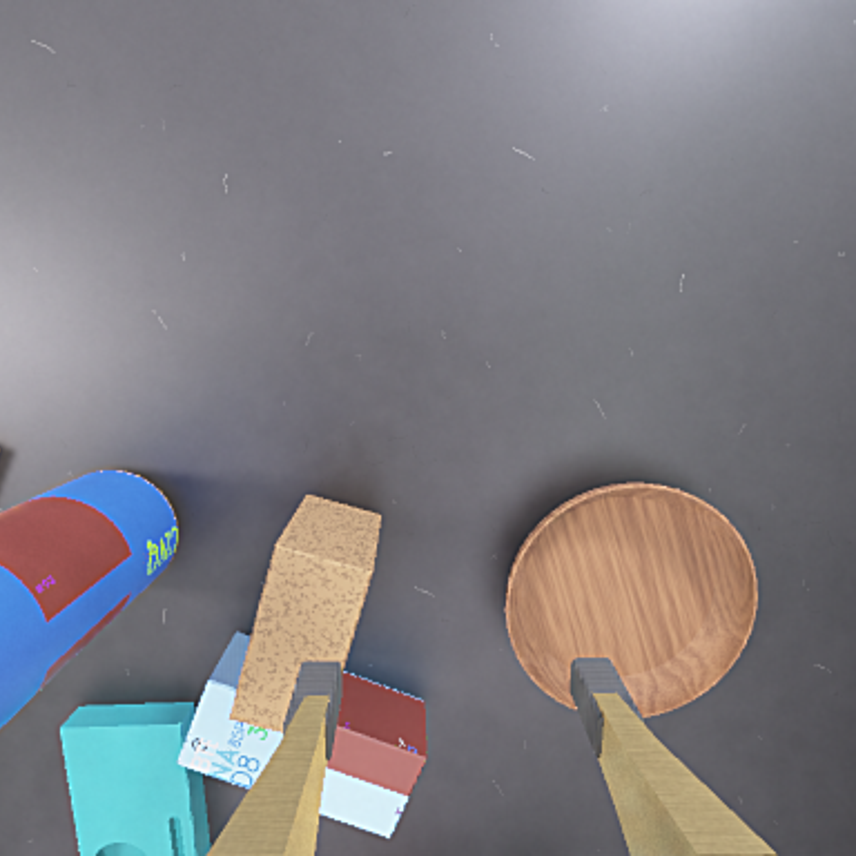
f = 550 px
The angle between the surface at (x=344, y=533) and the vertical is 0 degrees.
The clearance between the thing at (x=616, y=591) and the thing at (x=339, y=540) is 0.06 m.
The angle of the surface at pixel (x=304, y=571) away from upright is 90 degrees.
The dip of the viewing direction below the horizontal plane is 80 degrees.
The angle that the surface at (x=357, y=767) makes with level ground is 0 degrees.
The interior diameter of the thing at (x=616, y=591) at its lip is 0.10 m.
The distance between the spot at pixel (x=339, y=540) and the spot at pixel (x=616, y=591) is 0.13 m.
